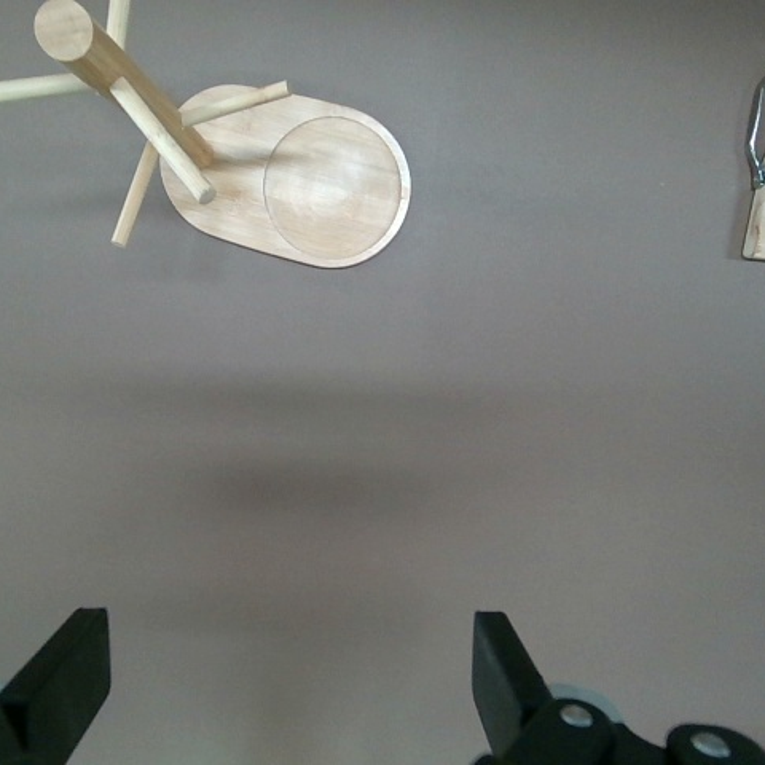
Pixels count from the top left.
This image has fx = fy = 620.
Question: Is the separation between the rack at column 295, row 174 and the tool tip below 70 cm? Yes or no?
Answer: yes

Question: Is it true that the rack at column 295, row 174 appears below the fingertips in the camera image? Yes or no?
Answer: no

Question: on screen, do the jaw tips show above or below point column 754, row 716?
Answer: above

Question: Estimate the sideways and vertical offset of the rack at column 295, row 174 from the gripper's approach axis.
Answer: left by 2.3 cm; up by 21.4 cm

